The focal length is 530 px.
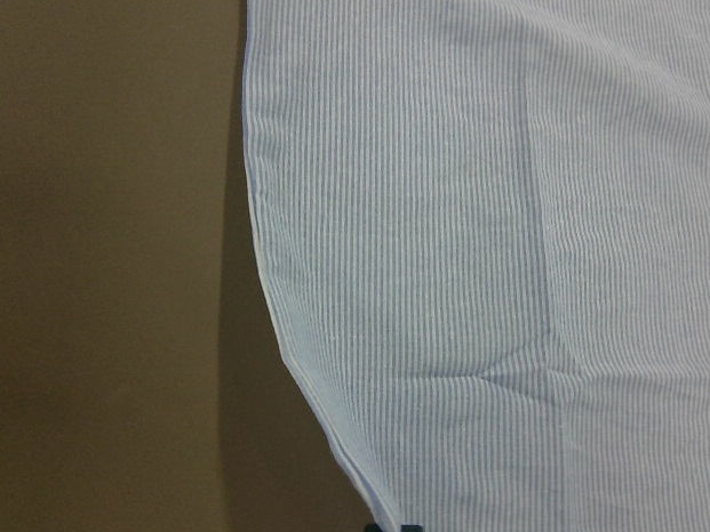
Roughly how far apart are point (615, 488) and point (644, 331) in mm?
69

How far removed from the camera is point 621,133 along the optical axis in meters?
0.259

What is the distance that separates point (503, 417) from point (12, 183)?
0.695 feet

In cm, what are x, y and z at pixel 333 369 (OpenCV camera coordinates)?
(-0.8, 4.0, 20.8)

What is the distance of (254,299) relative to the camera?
208mm

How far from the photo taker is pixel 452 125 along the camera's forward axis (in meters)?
0.241

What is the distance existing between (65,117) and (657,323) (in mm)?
267

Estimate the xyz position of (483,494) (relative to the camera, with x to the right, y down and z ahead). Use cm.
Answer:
(5.0, 8.9, 20.6)

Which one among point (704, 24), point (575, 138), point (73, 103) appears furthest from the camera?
point (704, 24)

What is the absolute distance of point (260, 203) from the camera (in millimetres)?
217

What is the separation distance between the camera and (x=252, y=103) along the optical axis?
0.742ft

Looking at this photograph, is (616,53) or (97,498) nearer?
(97,498)

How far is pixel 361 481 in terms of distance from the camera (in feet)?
0.580

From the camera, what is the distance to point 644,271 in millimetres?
243

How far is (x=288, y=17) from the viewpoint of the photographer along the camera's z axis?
23.7cm

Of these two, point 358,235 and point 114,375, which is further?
point 358,235

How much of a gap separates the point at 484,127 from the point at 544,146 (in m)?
0.030

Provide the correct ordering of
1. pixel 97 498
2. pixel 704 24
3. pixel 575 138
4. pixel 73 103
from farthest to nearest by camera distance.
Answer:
pixel 704 24 > pixel 575 138 > pixel 73 103 > pixel 97 498

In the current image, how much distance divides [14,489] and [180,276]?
0.296ft

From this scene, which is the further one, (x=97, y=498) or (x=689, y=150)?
(x=689, y=150)

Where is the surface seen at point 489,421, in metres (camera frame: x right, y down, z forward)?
(0.055, 0.063, 0.214)

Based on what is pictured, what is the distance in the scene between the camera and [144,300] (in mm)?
200

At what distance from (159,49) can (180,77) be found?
1.5 centimetres
